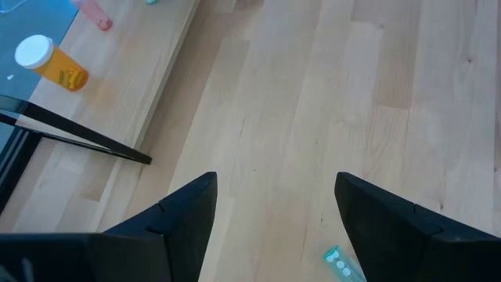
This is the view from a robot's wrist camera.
Prompt: Relative to the hand, does the orange bottle fall on the left or right?
Response: Left

Prompt: Up or down in the image to point at the orange bottle?
Response: Up

Prompt: what's the forward distance to the orange bottle from the fingertips along the approach axis
Response: 22.1 centimetres

